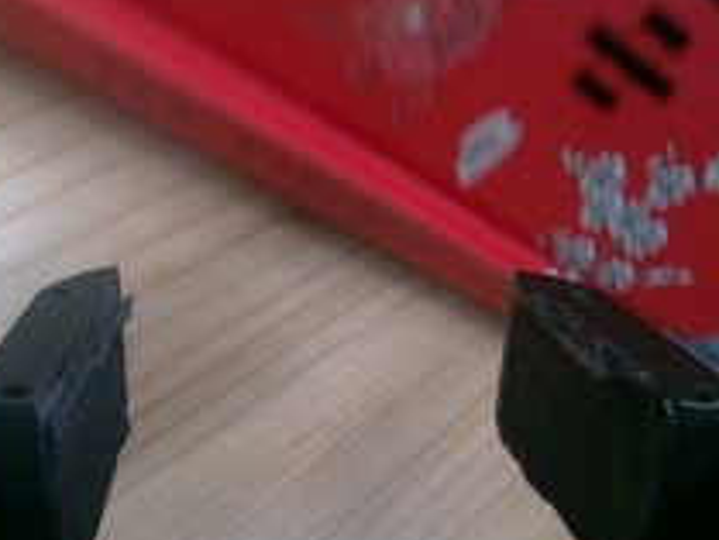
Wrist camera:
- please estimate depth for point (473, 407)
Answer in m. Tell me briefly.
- 0.152 m.
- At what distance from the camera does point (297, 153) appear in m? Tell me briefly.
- Somewhere near 0.117 m.
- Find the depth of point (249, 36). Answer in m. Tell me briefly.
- It's 0.110 m away.
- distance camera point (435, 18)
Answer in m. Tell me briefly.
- That's 0.114 m.
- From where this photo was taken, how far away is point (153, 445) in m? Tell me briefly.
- Estimated at 0.107 m.
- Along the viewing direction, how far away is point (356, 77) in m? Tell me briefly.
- Roughly 0.118 m.
